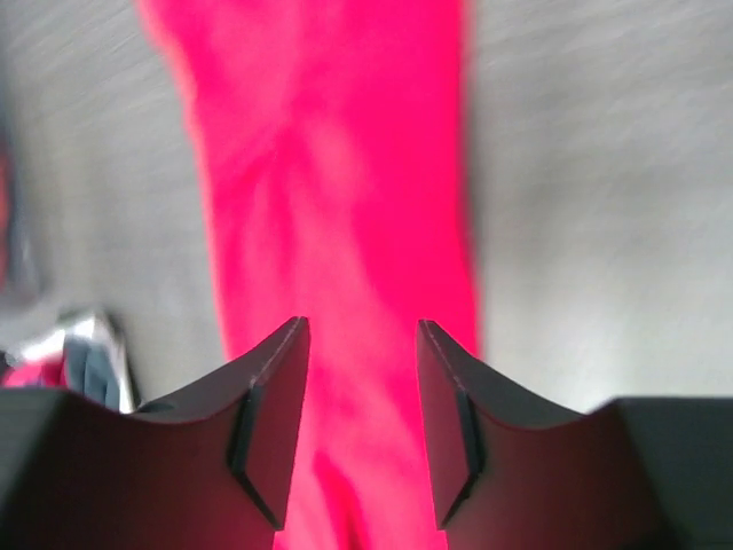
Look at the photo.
Do you think pixel (96, 78) or pixel (407, 471) is closer to the camera?
Answer:
pixel (407, 471)
Determine whether pixel (460, 268) or pixel (273, 433) is closer to the camera.
Answer:
pixel (273, 433)
Of pixel (474, 494) and pixel (625, 219), which lies nearer to the camera?
Answer:
pixel (474, 494)
Depth to pixel (197, 205), please. Answer in millimetres. Leave out the unit.
Answer:
330
